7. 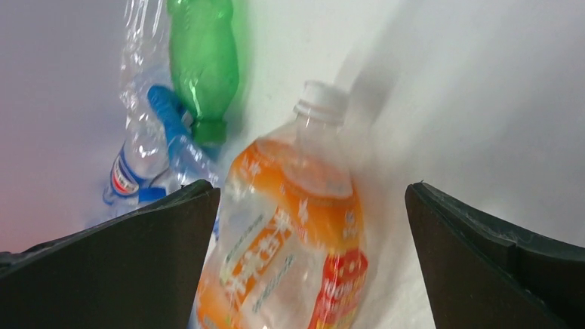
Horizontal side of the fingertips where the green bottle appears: left
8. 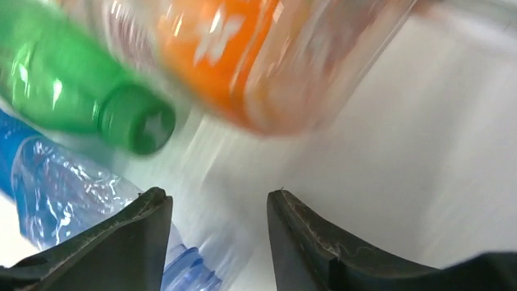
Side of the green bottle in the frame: left.
